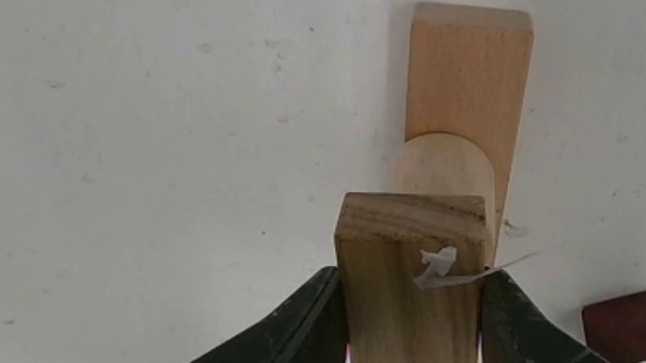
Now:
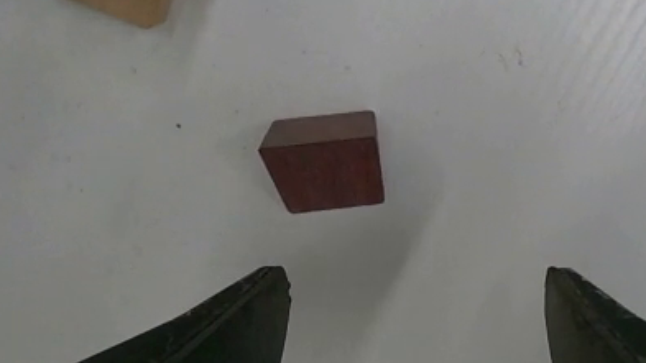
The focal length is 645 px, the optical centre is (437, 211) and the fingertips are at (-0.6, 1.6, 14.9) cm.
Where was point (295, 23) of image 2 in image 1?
[589, 246]
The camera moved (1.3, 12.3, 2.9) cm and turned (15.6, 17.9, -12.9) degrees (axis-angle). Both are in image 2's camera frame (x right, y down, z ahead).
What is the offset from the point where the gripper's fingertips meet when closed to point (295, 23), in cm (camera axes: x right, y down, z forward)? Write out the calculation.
In image 1: (589, 246)
Lens distortion: small
With the camera's turn undone = (589, 246) rotated by (-15.6, -17.9, 12.9) degrees = (355, 438)
Disparity in y = 438 - 23 = 415 px
Pixels from centre = 438 - 211 = 227 px
Depth = (focal length * move down - pixels from centre * move ahead) / disparity = (645 * 12.3 - 227 * 2.9) / 415 = (7933.5 - 658.3) / 415 = 7275.2 / 415 = 17.5 cm
Right of the camera = (x - centre x) * depth / focal length = (295 - 437) * 17.5 / 645 = -3.9 cm
Down from the camera = (y - centre y) * depth / focal length = (23 - 211) * 17.5 / 645 = -5.1 cm
Offset = (right, down, depth) - fingertips = (-3.9, -5.1, 17.5) - (-0.6, 1.6, 14.9) = (-3.3, -6.7, 2.6) cm
Between the fingers? no
